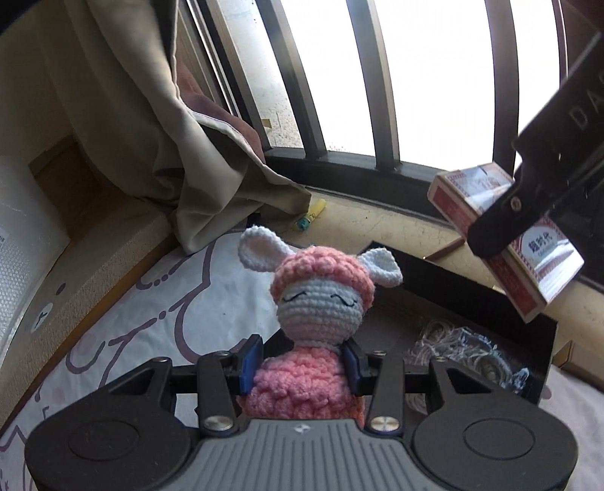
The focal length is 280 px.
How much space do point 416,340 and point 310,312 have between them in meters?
0.141

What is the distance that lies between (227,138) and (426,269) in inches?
12.14

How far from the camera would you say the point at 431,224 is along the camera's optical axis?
397 millimetres

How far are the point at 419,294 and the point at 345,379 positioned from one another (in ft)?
0.492

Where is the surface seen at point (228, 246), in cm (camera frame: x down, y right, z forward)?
(-4.2, -10.5, 39.8)

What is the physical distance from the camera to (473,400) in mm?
62

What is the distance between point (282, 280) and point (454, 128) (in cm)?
27.8

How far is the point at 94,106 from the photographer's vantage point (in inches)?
14.03

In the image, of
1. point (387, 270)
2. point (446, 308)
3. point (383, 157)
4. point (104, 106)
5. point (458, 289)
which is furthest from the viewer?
point (104, 106)

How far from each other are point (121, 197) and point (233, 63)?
1.323 feet

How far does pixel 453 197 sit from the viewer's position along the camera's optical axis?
12.5cm

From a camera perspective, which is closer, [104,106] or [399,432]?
[399,432]

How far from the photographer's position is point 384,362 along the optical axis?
93 mm

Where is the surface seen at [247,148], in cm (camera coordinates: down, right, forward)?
(-17.5, -7.3, 35.5)

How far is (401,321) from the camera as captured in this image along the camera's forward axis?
0.795 ft

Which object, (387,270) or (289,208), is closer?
(387,270)

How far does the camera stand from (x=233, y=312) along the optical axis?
30.4 cm

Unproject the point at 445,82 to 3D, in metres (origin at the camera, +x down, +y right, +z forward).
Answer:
(-0.209, 0.156, 0.220)

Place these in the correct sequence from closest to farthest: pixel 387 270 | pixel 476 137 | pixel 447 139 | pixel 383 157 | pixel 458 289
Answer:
pixel 387 270 → pixel 458 289 → pixel 476 137 → pixel 447 139 → pixel 383 157

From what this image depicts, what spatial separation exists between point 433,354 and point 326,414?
0.398 feet

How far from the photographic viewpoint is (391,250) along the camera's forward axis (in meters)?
0.228

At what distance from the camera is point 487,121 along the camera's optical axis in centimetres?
21.6
